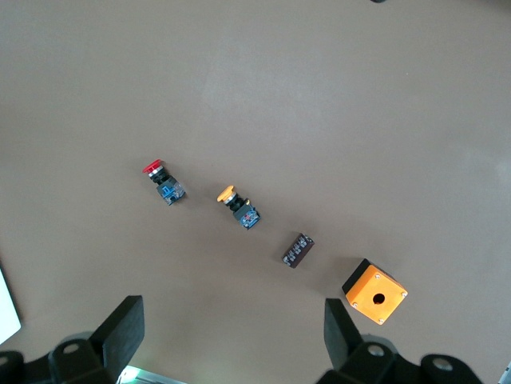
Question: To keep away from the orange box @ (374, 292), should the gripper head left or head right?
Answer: Left

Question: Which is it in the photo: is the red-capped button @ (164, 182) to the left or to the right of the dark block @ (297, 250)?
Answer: Left

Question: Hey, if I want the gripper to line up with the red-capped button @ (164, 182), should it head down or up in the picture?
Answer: Up

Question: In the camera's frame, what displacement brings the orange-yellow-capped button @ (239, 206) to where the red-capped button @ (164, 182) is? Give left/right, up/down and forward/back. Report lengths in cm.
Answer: 12.8 cm left, then 4.1 cm up, then 1.5 cm back

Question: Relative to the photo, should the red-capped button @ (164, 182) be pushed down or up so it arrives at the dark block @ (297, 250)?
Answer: Down

